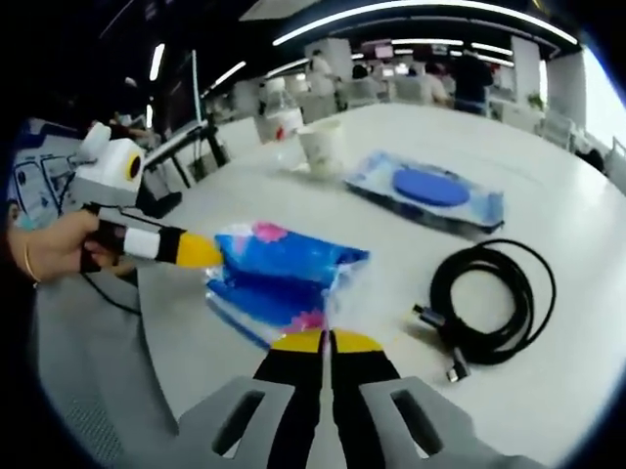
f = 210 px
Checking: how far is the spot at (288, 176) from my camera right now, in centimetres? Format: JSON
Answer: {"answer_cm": 36.2}
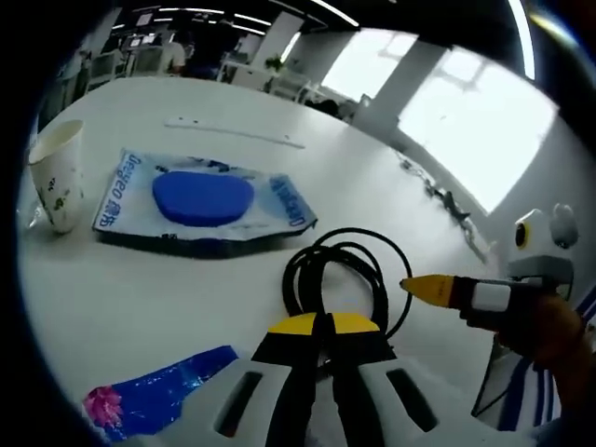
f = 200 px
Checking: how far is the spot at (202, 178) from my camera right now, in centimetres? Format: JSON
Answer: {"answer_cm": 17.8}
